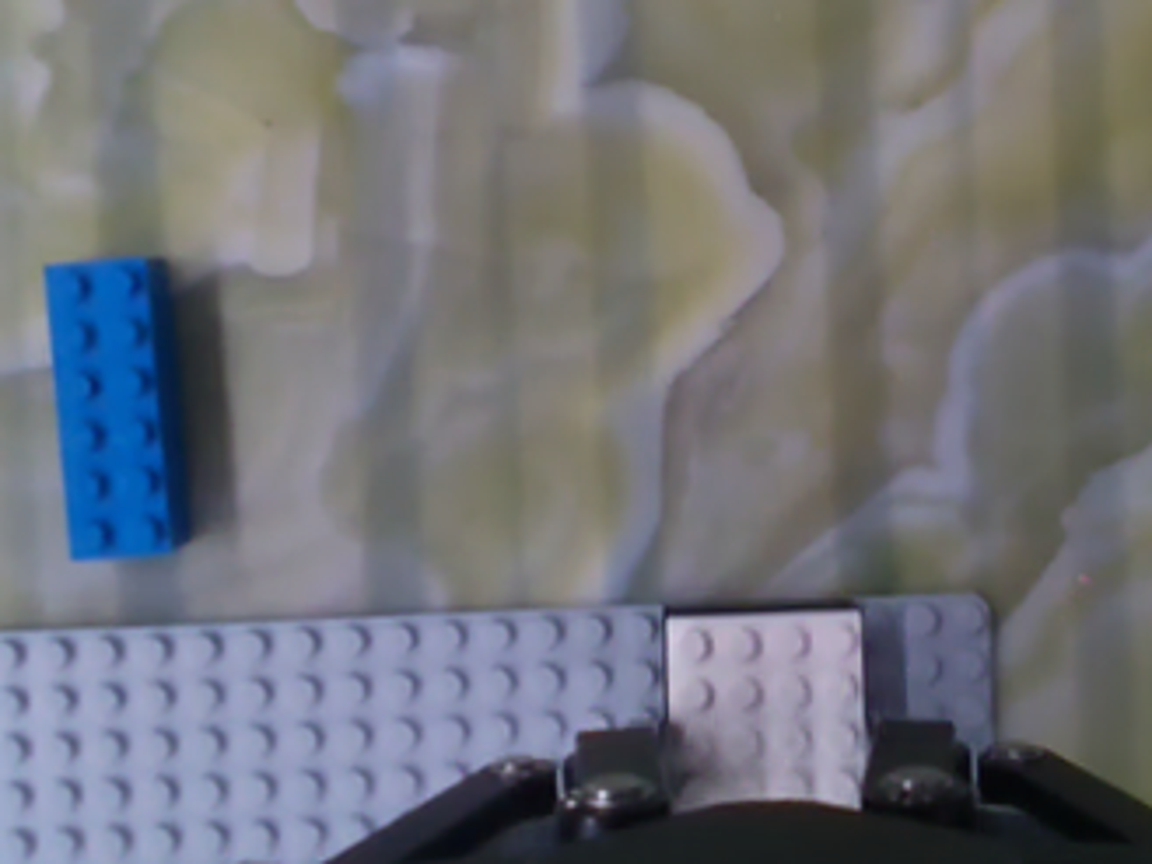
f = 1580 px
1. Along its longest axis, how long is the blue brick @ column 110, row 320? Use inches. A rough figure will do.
~2 inches
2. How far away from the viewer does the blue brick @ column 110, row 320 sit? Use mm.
~252 millimetres
